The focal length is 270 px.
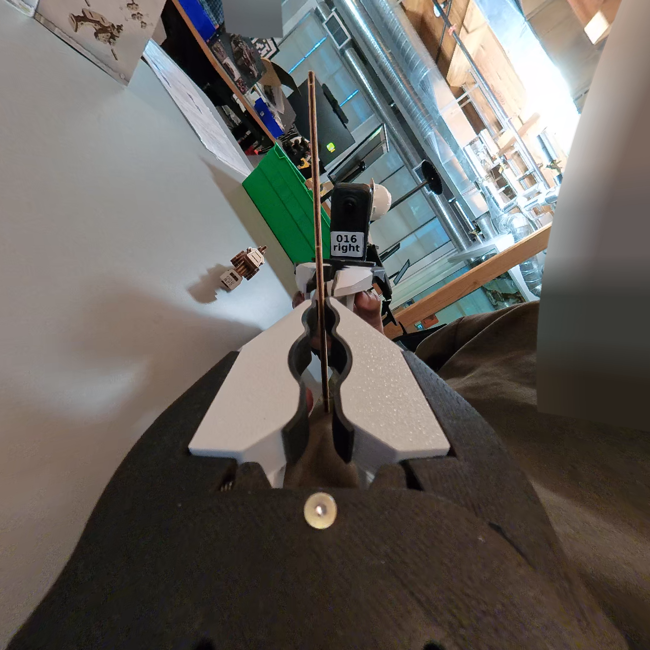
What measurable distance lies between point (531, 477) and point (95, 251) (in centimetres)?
32.8

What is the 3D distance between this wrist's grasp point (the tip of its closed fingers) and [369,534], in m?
0.117

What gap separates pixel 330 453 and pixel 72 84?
1.286 ft

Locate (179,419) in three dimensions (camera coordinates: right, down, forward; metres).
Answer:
(-0.038, 0.025, 0.071)

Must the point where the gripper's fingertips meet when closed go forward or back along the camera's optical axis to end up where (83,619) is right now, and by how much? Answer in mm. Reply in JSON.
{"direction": "back", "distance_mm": 114}

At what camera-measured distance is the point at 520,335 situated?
31.0 centimetres

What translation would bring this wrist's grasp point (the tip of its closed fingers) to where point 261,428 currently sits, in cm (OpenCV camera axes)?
(-1.6, 4.1, -8.4)

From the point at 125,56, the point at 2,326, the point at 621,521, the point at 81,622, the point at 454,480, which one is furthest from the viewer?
the point at 125,56

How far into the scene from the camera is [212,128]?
0.588 meters

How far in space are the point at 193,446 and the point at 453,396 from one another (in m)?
0.070

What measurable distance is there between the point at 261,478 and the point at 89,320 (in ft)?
0.456

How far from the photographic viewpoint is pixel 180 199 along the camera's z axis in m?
0.293

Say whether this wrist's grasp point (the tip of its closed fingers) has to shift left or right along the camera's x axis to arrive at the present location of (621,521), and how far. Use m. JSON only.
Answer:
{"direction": "right", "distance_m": 0.169}

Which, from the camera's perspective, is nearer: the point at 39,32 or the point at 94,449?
the point at 94,449

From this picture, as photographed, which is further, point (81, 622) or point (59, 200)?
point (59, 200)

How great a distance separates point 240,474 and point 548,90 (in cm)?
320.0

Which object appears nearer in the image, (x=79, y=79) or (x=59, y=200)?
(x=59, y=200)

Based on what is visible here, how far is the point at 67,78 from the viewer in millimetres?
234

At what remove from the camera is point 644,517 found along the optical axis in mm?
153

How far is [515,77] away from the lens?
9.937 feet

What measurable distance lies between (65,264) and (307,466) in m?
0.210

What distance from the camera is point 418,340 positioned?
2.246 metres

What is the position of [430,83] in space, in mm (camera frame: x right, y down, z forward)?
(1512, -3470, 3923)

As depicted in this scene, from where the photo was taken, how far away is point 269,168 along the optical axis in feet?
1.710

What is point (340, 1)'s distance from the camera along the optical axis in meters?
4.639

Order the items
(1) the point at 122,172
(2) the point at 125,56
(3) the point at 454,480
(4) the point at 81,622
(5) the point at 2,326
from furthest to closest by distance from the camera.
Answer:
1. (2) the point at 125,56
2. (1) the point at 122,172
3. (5) the point at 2,326
4. (3) the point at 454,480
5. (4) the point at 81,622

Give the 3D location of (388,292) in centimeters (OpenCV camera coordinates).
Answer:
(7.6, -3.9, 32.7)
